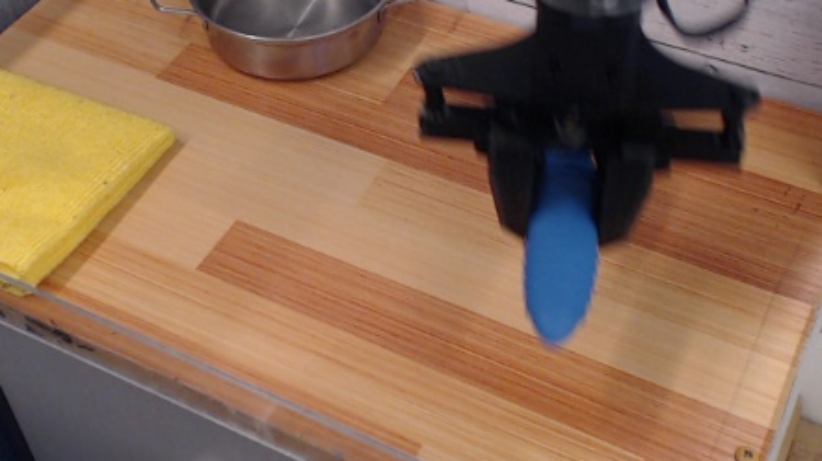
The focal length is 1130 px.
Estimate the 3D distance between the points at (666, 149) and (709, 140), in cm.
1.3
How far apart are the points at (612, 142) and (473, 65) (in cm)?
5.0
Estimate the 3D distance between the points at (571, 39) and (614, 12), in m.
0.021
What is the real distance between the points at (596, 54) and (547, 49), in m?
0.014
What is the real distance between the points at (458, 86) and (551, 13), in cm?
4.4
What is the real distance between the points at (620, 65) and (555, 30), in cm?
2.2
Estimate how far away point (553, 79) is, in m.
0.333
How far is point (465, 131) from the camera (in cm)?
36.5
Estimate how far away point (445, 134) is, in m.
0.368
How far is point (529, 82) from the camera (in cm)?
34.7
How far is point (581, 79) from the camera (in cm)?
33.1
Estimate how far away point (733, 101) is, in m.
0.337
